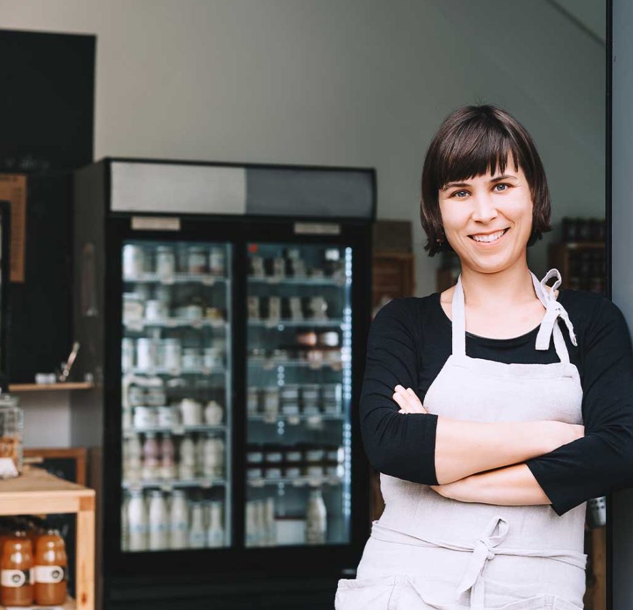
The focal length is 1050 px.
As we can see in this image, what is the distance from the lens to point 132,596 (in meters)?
5.19

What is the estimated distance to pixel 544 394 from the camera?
163 cm

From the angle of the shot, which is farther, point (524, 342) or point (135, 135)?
point (135, 135)

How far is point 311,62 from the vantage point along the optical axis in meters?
6.43

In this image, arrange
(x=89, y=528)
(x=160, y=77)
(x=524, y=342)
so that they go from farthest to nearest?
(x=160, y=77) → (x=89, y=528) → (x=524, y=342)

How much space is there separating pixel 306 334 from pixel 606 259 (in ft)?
12.9

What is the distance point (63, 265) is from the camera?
6.12 metres

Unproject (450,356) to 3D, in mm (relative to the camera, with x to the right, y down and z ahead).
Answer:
(214, 83, 1680)

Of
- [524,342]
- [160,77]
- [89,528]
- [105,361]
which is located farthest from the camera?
[160,77]

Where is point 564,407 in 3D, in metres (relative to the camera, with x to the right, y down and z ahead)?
(0.38, 0.16, 1.63)

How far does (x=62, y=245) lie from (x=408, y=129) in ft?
7.37

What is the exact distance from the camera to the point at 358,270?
554cm

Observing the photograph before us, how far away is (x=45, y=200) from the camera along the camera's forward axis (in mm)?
6073

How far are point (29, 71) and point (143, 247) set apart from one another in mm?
1331

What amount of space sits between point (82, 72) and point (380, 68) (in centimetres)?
182

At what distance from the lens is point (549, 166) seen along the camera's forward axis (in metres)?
6.82

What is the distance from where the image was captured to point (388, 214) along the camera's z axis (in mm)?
6539

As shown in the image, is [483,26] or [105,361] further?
[483,26]

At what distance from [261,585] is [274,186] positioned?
205 centimetres

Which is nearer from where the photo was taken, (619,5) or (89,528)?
(619,5)

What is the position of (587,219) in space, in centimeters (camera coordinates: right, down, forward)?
(168, -53, 654)

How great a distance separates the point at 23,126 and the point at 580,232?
133 inches

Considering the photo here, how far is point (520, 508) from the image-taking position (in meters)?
1.59
